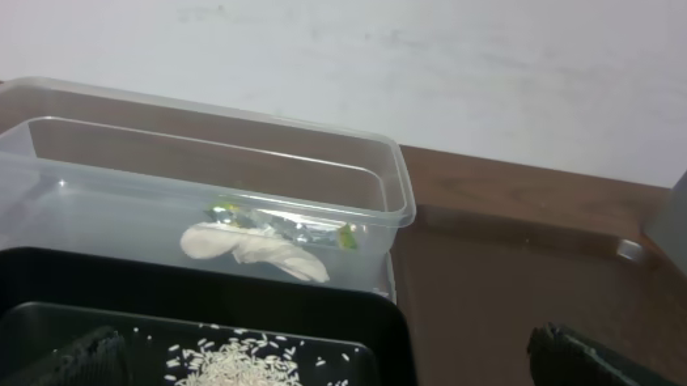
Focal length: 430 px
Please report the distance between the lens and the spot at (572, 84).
roughly 58.4 centimetres
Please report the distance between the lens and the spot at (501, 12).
roughly 53.5 centimetres
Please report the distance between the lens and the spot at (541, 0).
roughly 53.0 centimetres
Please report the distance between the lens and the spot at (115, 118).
roughly 36.5 centimetres
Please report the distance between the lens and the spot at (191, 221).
roughly 27.0 centimetres
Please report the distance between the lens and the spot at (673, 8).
roughly 54.0 centimetres
